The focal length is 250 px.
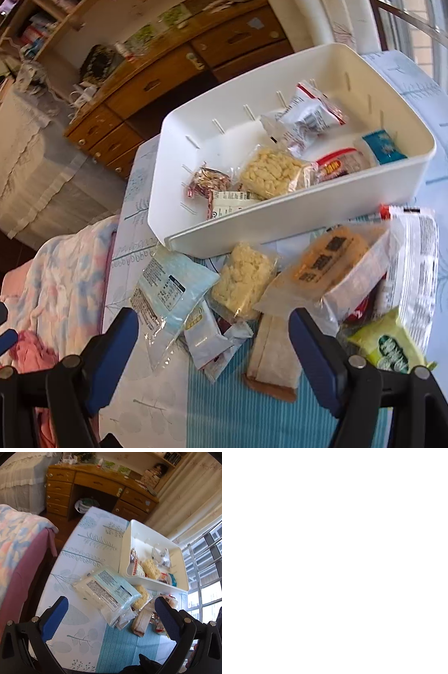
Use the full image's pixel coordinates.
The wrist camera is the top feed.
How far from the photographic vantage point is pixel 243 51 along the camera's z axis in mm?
789

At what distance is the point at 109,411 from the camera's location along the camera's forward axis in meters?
0.289

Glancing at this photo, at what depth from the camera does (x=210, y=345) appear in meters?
0.239

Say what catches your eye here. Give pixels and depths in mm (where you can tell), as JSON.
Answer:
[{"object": "crumpled silver-and-red bag", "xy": [306, 116], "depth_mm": 279}, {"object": "blue sachet", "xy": [383, 148], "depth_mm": 234}, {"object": "clear wrapper", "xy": [326, 261]}, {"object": "pale blue packet", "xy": [168, 294], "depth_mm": 267}, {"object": "flat brown-edged wafer pack", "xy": [274, 359], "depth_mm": 207}, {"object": "small white sachet", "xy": [208, 335], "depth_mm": 244}]

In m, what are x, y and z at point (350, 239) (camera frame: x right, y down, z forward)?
(0.104, 0.011, 0.185)

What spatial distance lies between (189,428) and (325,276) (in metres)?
0.248

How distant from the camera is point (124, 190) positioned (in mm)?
1541

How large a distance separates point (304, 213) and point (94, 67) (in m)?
1.452

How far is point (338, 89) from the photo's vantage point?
1.087 ft

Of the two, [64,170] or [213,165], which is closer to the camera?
[213,165]

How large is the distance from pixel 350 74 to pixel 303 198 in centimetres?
25.5

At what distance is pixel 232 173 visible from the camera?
363mm

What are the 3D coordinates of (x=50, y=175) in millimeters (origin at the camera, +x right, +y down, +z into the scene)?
(-1032, -317, 1207)

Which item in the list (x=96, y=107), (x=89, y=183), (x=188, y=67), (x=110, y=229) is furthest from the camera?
(x=89, y=183)

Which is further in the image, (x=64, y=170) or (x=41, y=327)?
(x=64, y=170)

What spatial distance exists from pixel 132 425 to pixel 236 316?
0.824 ft

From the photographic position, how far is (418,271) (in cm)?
16.0

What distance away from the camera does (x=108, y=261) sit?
2.157 ft
